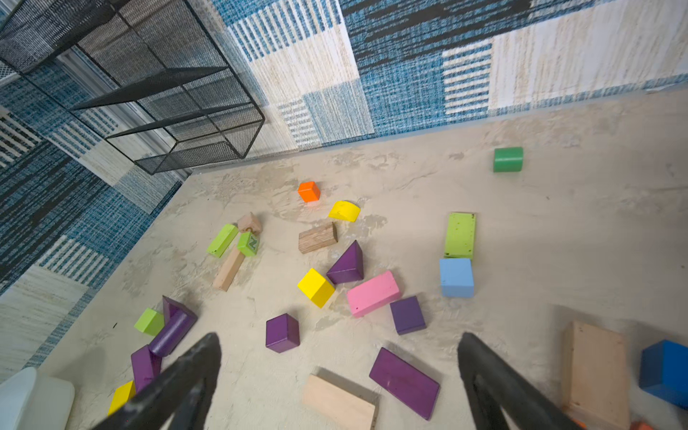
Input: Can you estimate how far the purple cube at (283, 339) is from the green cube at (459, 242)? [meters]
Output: ~0.230 m.
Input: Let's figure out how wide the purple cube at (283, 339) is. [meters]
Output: ~0.040 m.
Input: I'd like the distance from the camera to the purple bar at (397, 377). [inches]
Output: ~9.0 in.
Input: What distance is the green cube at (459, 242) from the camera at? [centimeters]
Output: ~28.2 cm.
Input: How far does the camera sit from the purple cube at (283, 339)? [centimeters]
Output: ~27.8 cm.
